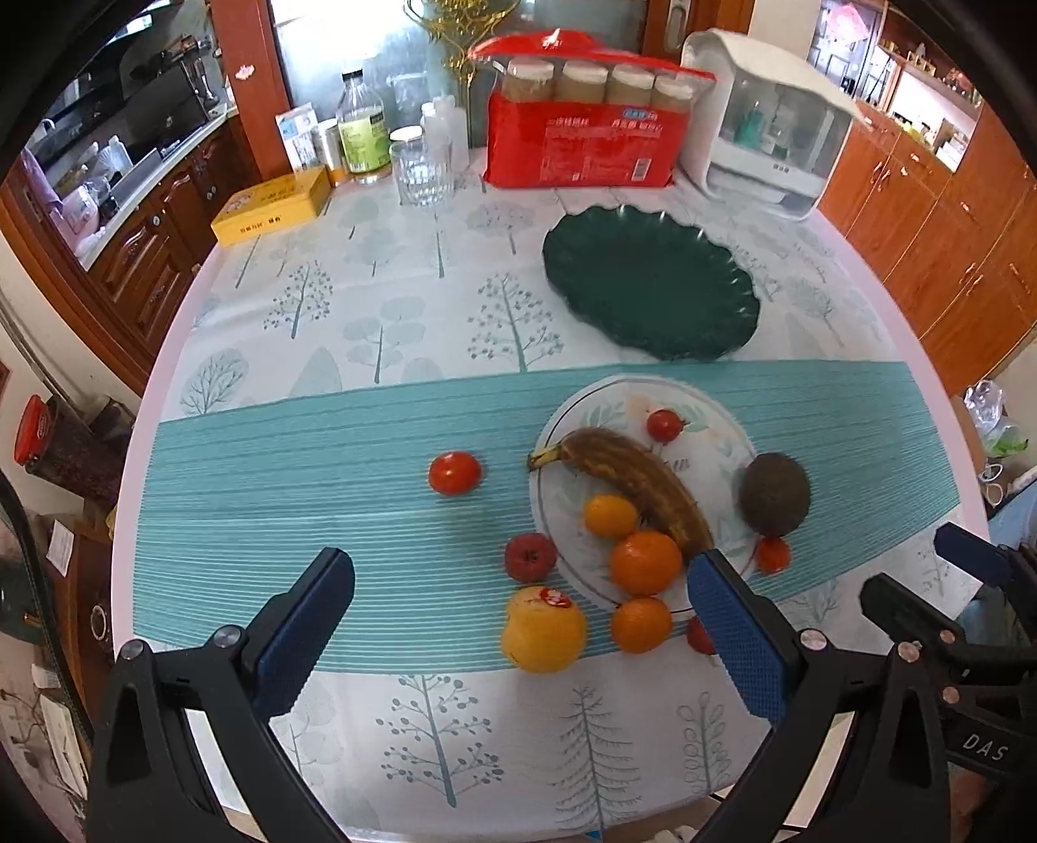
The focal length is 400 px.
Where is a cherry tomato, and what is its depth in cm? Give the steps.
Location: (455, 472)
Edge pixels: (428, 473), (481, 473)
Size in the image = 481 - 428 = 53 px
True size ≈ 3.7 cm
Distance from the camera = focal length · true size / size in the image = 400 · 3.7 / 53 = 27.9 cm
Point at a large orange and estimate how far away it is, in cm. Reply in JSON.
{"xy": [646, 560], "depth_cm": 23.4}
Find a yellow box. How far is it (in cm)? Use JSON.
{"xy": [290, 200], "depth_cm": 41.7}
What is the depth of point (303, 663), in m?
0.075
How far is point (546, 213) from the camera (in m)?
0.450
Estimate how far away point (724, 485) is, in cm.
29.3
